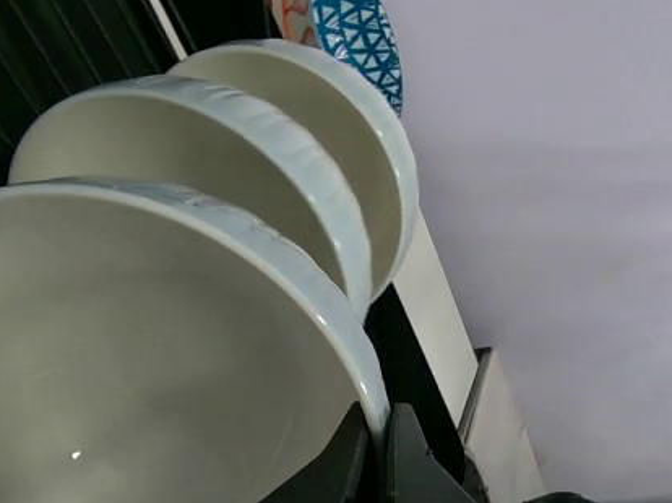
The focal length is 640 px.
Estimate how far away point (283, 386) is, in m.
0.161
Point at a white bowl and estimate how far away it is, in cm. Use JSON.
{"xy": [205, 137], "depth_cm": 16.7}
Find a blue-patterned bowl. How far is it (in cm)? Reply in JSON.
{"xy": [349, 15], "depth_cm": 43.8}
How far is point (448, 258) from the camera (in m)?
0.767
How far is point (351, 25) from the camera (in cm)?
44.2
